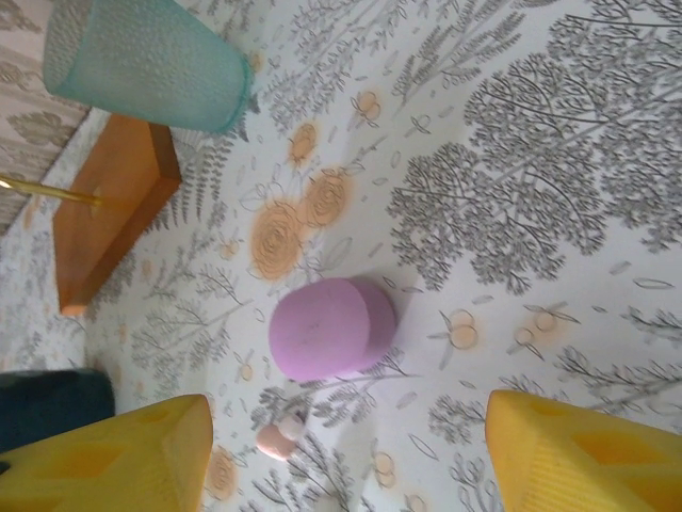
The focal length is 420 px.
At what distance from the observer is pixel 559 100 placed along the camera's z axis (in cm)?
14.8

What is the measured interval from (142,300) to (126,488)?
0.990 feet

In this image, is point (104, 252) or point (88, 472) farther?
point (104, 252)

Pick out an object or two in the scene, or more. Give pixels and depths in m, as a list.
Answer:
- lilac case [328, 326]: 0.170 m

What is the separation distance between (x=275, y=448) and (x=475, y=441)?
0.10 meters

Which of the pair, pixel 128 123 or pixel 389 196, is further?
pixel 128 123

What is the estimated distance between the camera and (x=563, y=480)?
0.06m

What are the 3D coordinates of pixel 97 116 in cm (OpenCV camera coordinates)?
(-26.9, -15.1, 44.9)

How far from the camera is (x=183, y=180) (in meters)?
0.31

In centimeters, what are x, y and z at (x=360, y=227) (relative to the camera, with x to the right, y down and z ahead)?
(0.8, -1.3, 19.9)

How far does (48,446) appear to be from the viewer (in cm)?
6.9

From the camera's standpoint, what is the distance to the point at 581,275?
0.450ft

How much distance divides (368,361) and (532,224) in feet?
0.27

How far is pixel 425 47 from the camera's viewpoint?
18.7 cm

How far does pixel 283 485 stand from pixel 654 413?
16.8cm

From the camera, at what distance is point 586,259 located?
0.449 ft

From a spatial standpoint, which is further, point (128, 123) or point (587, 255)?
point (128, 123)

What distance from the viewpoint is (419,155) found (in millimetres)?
183
